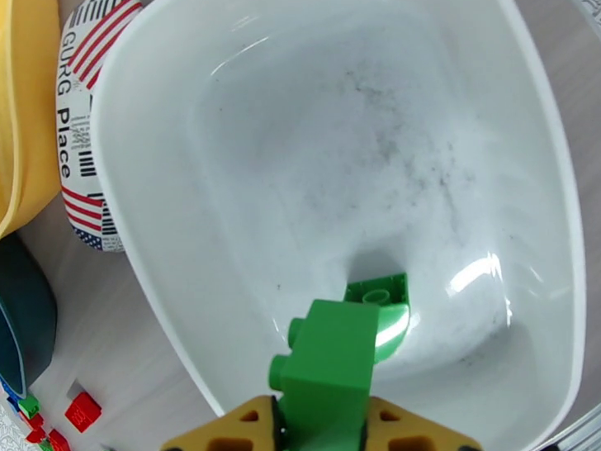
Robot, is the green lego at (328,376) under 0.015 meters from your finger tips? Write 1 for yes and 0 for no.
0
